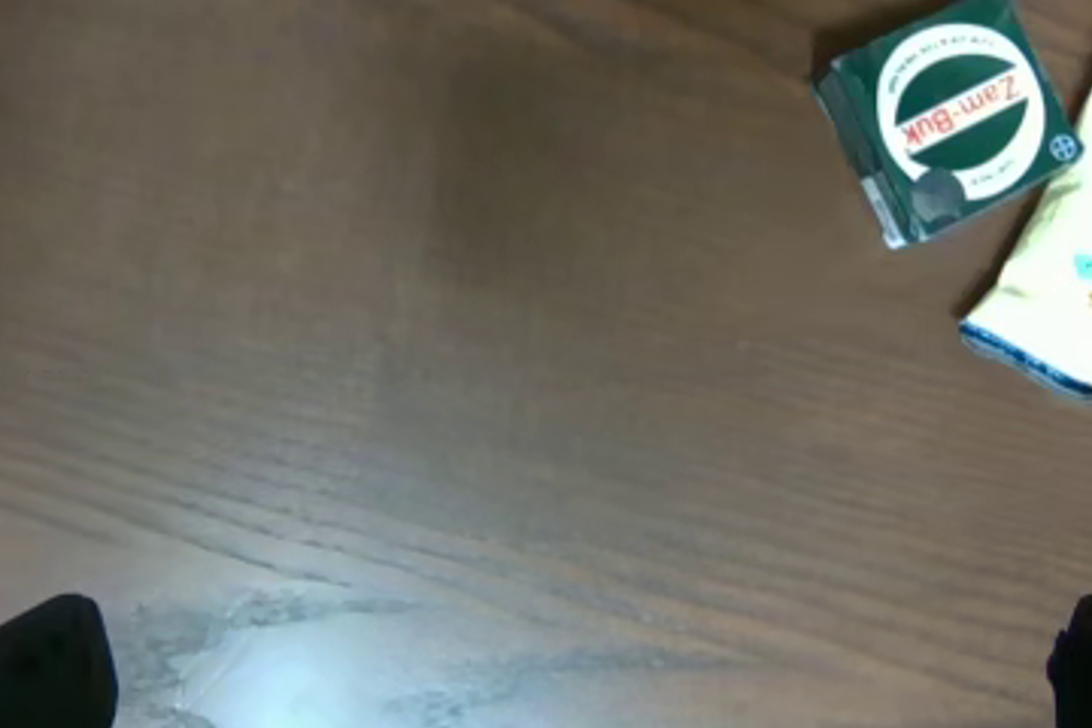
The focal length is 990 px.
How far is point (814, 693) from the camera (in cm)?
31.4
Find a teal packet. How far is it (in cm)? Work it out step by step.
Location: (941, 101)
Edge pixels: (852, 162), (1041, 74)
Size in the image = √((1041 - 852)² + (162 - 74)²) = 208 px
True size ≈ 6.6 cm
Distance from the camera = focal length · true size / size in the image = 990 · 6.6 / 208 = 31.4 cm
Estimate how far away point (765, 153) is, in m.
0.32
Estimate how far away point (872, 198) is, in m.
0.32
